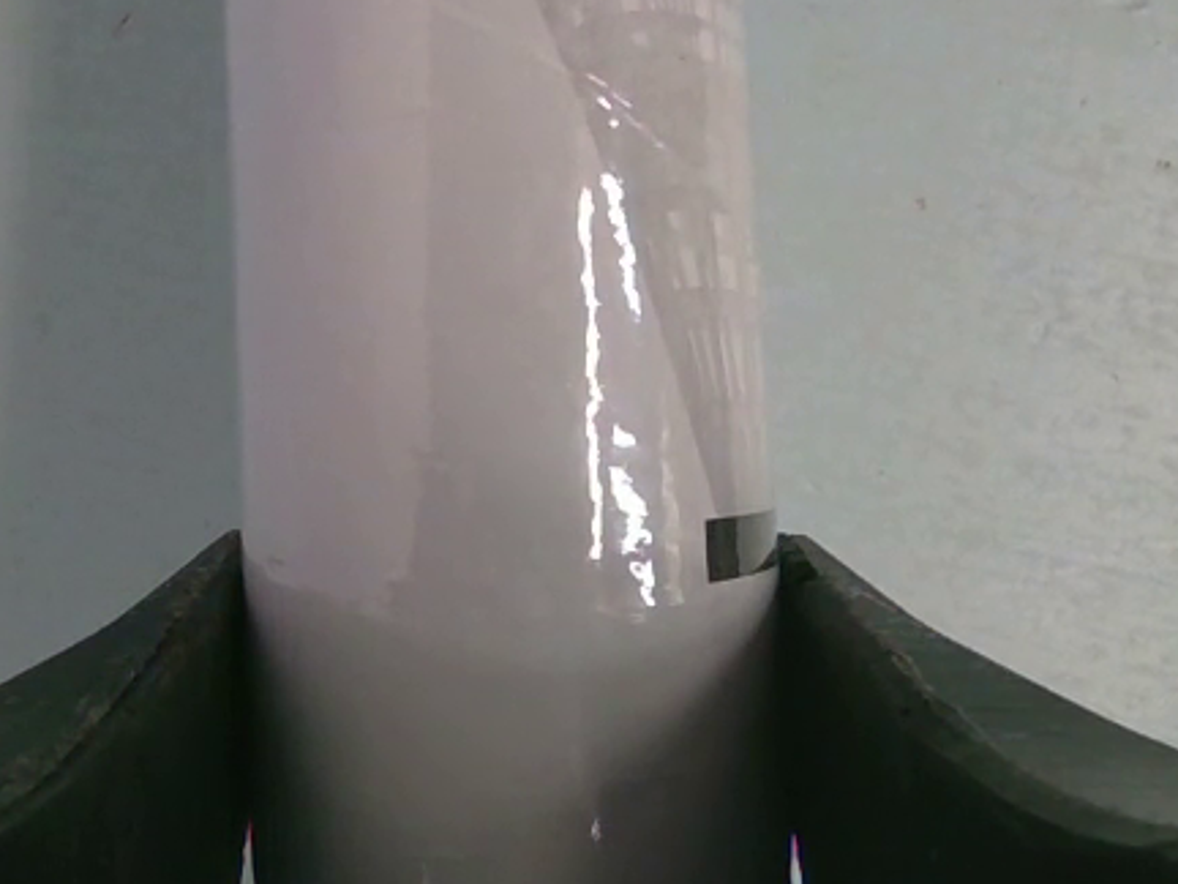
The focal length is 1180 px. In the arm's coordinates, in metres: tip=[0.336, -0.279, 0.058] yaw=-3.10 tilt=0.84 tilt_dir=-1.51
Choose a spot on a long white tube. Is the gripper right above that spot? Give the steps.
Long white tube: at (494, 257)
Where the gripper would land: (525, 558)
Error right in the picture ≈ -0.002 m
Error up in the picture ≈ 0.034 m
Picture right, in the arm's axes = (cos(yaw), sin(yaw)) = (cos(-3.10), sin(-3.10)) = (-0.999, -0.042)
Picture up, in the arm's axes = (-sin(yaw), cos(yaw)) = (0.042, -0.999)
Move = error right · picture right + error up · picture up = -0.002 · (-0.999, -0.042) + 0.034 · (0.042, -0.999) = (0.003, -0.034) m
Target = tip + move = (0.336, -0.279) + (0.003, -0.034) = (0.339, -0.313) m
Distance to move = √(0.003² + (-0.034)²) = 0.034 m
Lined up (within 0.02 m)? 0.034 ≥ 0.02, so no
